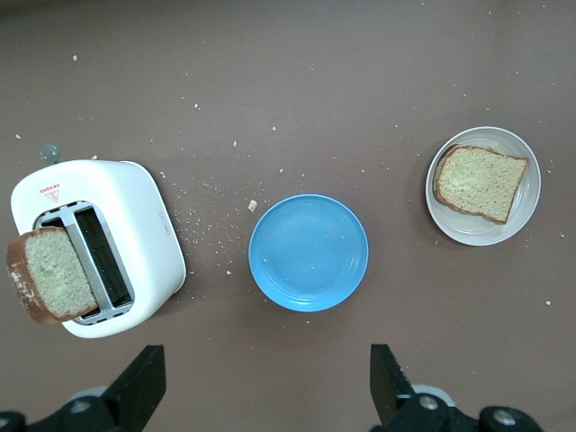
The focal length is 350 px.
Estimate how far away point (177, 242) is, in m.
0.569
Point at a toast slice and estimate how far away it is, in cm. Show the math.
Pixel: (45, 267)
Edge pixels: (30, 232), (66, 320)
Apparent span = √((66 - 30)² + (320 - 232)²) = 95 px
Actual span ≈ 10.0 cm
Depth = focal length · actual span / apparent span = 350 · 10.0 / 95 = 36.8 cm
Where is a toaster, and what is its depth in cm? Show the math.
Pixel: (109, 206)
Edge pixels: (65, 162), (141, 321)
Apparent span = √((141 - 65)² + (321 - 162)²) = 176 px
Actual span ≈ 21.3 cm
Depth = focal length · actual span / apparent span = 350 · 21.3 / 176 = 42.4 cm
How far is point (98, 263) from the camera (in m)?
0.437
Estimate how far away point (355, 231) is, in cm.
58.1
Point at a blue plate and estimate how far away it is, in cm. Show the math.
Pixel: (309, 242)
Edge pixels: (266, 295), (350, 211)
Apparent span = √((350 - 266)² + (295 - 211)²) = 119 px
Actual span ≈ 19.7 cm
Depth = focal length · actual span / apparent span = 350 · 19.7 / 119 = 57.9 cm
